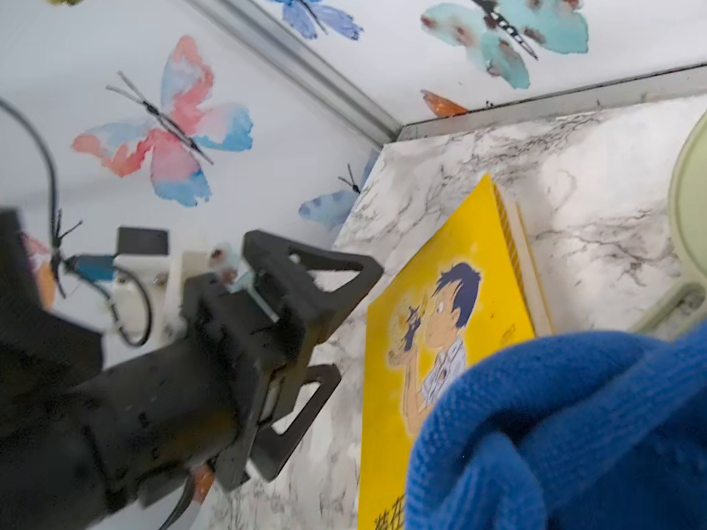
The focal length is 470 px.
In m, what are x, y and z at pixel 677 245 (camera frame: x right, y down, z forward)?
(0.139, -0.008, 0.175)

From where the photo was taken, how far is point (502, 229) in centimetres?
25.0

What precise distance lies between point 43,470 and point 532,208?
0.247m

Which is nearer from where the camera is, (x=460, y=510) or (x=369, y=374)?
(x=460, y=510)

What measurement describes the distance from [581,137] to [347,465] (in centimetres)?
25.6

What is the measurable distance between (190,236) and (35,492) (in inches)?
16.17

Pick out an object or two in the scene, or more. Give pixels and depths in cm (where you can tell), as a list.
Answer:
- yellow book (441, 282): 28.5 cm
- bunched blue cloth (676, 428)

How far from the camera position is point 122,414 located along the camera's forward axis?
183 mm

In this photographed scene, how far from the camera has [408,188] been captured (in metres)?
0.445

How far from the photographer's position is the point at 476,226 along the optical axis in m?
0.271

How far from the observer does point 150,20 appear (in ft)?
1.706

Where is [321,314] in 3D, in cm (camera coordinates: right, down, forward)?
(-1.0, 1.9, 20.5)

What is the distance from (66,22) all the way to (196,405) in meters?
0.443

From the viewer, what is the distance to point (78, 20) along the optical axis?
0.505 metres

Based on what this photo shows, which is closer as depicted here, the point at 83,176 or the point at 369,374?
the point at 369,374

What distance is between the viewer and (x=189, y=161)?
0.551 meters

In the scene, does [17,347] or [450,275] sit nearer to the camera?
[17,347]

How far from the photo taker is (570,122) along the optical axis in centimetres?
28.2
